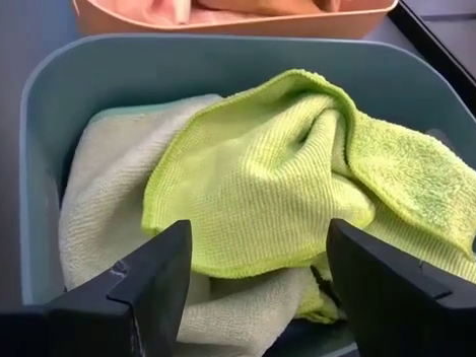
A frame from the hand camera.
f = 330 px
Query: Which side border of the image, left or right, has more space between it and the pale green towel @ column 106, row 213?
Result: Right
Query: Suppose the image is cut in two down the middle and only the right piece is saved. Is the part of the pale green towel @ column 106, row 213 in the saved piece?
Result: No
